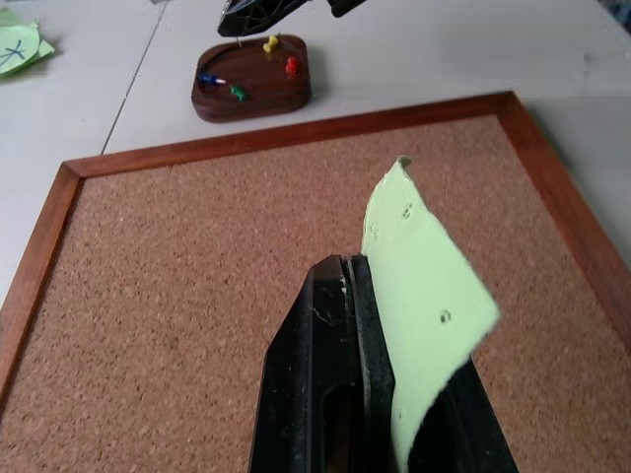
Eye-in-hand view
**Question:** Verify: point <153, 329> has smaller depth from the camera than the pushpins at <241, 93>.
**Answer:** Yep.

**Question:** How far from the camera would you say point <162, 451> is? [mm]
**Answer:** 152 millimetres.

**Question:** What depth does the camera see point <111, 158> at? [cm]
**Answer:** 26.1 centimetres.

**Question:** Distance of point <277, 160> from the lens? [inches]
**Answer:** 9.6 inches.

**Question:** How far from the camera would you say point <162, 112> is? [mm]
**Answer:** 309 millimetres.

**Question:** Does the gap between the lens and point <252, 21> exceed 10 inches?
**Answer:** Nope.

